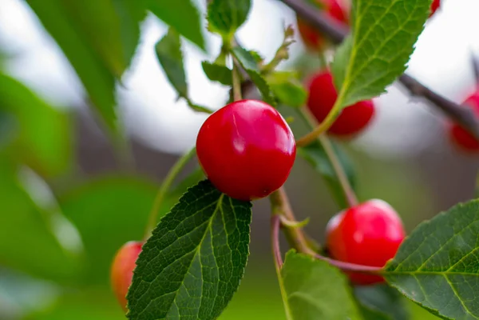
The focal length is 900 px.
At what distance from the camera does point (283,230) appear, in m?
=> Approximately 0.190 m
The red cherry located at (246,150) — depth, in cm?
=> Approximately 16.8 cm
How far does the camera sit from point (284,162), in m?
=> Approximately 0.170 m
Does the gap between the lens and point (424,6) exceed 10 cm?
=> Yep
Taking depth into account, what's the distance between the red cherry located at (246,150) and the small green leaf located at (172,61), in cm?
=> Approximately 3.4 cm
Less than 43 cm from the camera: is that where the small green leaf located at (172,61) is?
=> Yep
